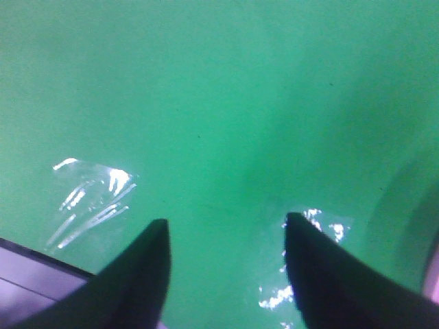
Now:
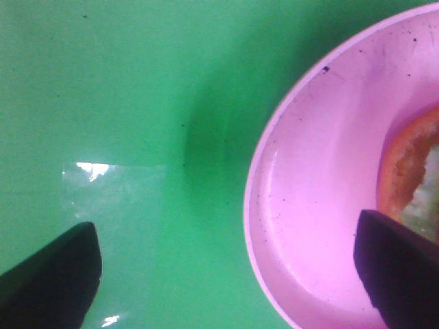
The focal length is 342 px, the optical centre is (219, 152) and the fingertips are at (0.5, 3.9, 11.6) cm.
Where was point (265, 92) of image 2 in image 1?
out of view
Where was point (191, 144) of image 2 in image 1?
[382, 206]
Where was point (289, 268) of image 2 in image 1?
out of view
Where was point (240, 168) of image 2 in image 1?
[417, 239]
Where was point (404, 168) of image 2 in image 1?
out of view
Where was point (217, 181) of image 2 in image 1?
[393, 245]
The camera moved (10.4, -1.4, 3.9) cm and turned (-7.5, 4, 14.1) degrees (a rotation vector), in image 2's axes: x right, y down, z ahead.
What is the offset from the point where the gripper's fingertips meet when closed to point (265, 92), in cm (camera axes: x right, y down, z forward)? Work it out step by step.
Same point in image 1: out of view, so can't triangulate
Depth by eye ≈ 18.0 cm
Right of the camera = (x - centre x) * depth / focal length = (265 - 219) * 18.0 / 342 = 2.4 cm
Down from the camera = (y - centre y) * depth / focal length = (92 - 152) * 18.0 / 342 = -3.2 cm
Offset = (right, down, depth) - fingertips = (2.4, -3.2, 18.0) - (0.5, 3.9, 11.6) = (1.9, -7.1, 6.4) cm
Is that point where the fingertips would close? no
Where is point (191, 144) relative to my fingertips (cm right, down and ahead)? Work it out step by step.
Same point in image 1: (382, 206)
Lens distortion: small
Without the rotation = (382, 206) rotated by (7.5, -4, -14.1) degrees = (356, 123)
Disparity in x = 356 - 191 = 165 px
Pixels from centre = 356 - 219 = 137 px
Depth = (focal length * move right - pixels from centre * move ahead) / disparity = (342 * 10.4 - 137 * 3.9) / 165 = (3556.8 - 534.3) / 165 = 3022.5 / 165 = 18.3 cm
Right of the camera = (x - centre x) * depth / focal length = (191 - 219) * 18.3 / 342 = -1.5 cm
Down from the camera = (y - centre y) * depth / focal length = (144 - 152) * 18.3 / 342 = -0.4 cm
Offset = (right, down, depth) - fingertips = (-1.5, -0.4, 18.3) - (0.5, 3.9, 11.6) = (-2.0, -4.3, 6.7) cm
Is that point where the fingertips would close? no
